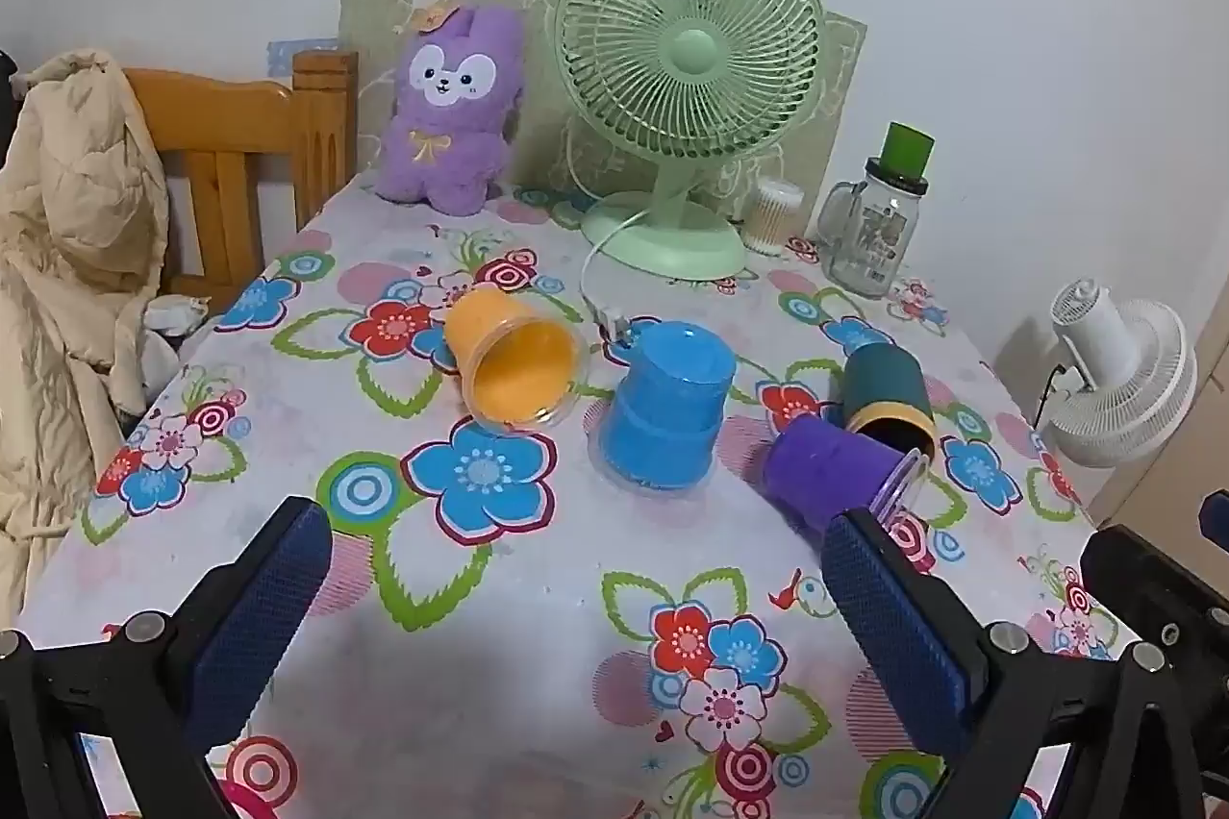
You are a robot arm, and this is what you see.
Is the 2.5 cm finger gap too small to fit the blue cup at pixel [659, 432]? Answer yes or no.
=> yes
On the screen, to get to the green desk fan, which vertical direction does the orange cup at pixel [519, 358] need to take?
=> up
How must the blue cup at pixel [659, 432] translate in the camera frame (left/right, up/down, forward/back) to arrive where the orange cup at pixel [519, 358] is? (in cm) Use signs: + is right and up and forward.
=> -7.9, 3.5, 8.0
